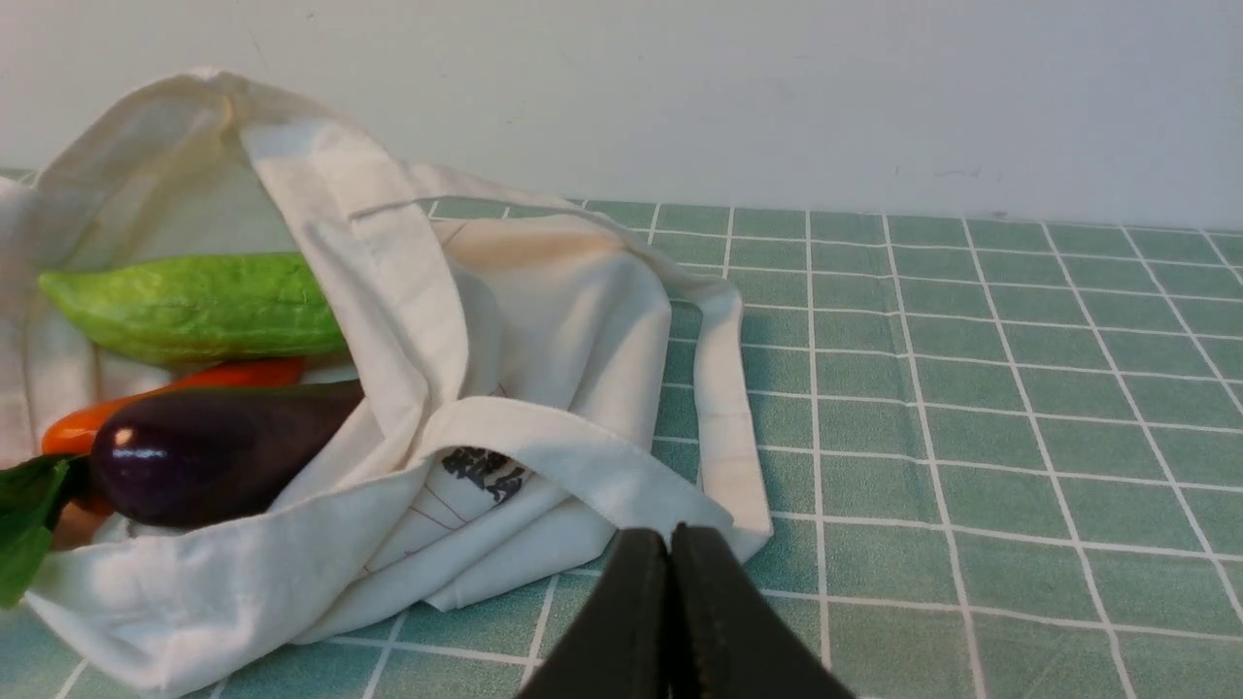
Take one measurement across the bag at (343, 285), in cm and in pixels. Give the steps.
Real size ≈ 18.7 cm
Edges: (298, 96), (419, 600)
Size in the image = √((419 - 298)² + (600 - 96)²) = 518 px
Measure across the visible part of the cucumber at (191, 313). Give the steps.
Real size ≈ 4.0 cm
Edges: (187, 256), (195, 361)
Size in the image = √((195 - 187)² + (361 - 256)²) = 105 px
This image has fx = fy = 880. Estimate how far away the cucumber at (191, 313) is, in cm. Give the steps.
Distance from the camera = focal length × real size / size in the image = 880 × 4.0 / 105 = 33.5 cm
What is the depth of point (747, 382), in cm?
39.0
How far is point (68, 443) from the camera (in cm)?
29.8
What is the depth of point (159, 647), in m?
0.26
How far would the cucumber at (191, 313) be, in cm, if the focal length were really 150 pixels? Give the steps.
Distance from the camera = focal length × real size / size in the image = 150 × 4.0 / 105 = 5.7 cm
